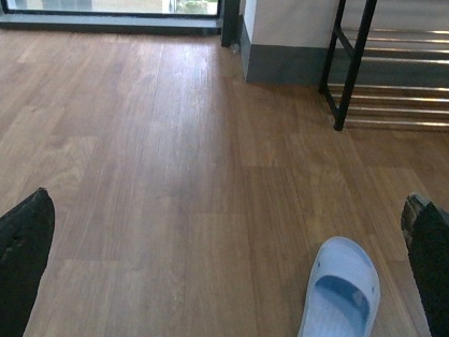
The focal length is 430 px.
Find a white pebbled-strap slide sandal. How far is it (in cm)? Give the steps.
Location: (342, 301)
Endpoints: (306, 298), (375, 313)
Apparent size = √((375 - 306)² + (313 - 298)²) = 71 px
True size ≈ 9.1 cm
Distance = focal length · true size / apparent size = 430 · 9.1 / 71 = 55.1 cm
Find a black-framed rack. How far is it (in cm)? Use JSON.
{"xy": [442, 105], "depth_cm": 115.8}
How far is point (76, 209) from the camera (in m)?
0.777
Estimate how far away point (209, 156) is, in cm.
92.4
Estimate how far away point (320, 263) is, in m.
0.645
